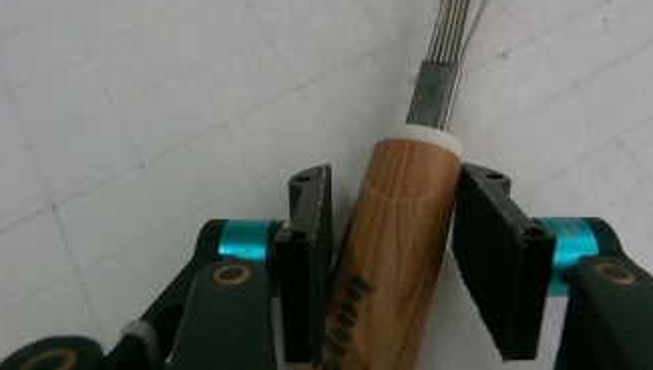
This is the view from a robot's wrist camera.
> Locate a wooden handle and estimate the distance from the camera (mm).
(390, 276), 77 mm
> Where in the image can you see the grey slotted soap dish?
not found
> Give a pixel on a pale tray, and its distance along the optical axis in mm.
not in this picture
